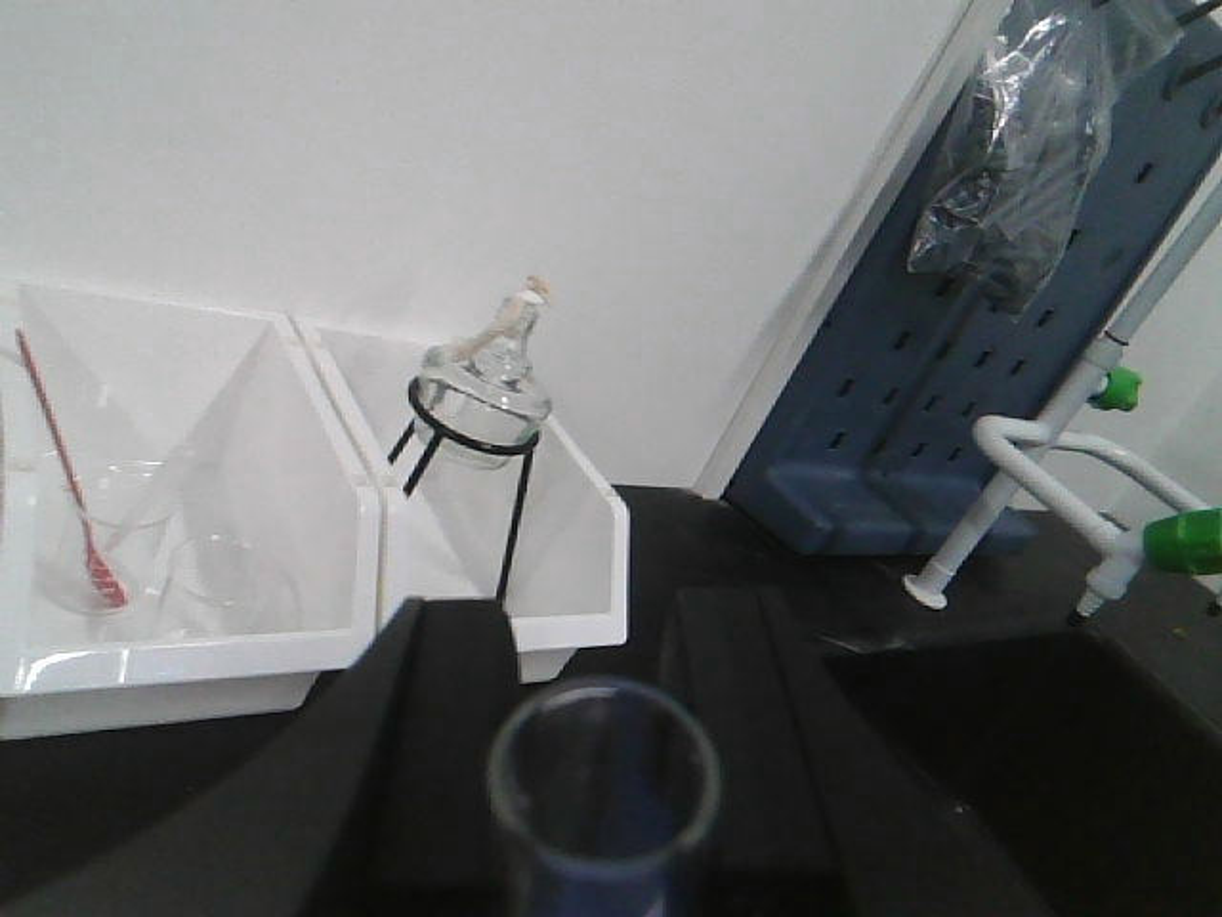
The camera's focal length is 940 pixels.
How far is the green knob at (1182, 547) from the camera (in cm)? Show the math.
Physical size: about 3.8 cm
Edge pixels: (1182, 514), (1182, 572)
Apparent size = 572 - 514 = 58 px
Distance = focal length * physical size / apparent size = 940 * 3.8 / 58 = 61.6 cm
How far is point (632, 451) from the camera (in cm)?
82.5
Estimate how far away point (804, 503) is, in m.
0.85
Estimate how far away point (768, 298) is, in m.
0.80
